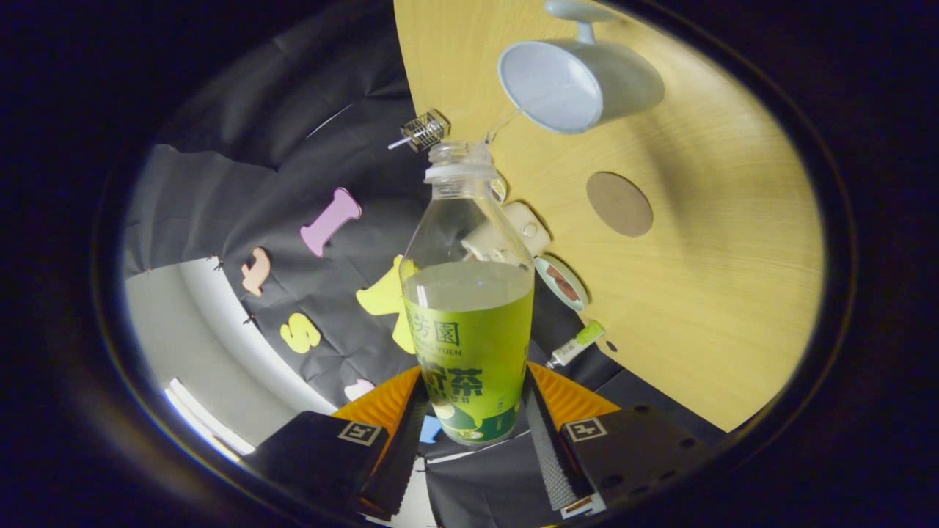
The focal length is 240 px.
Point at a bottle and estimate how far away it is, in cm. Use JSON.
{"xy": [467, 287], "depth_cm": 8.8}
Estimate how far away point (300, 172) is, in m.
0.721
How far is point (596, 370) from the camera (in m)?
0.820
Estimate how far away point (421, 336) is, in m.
0.097
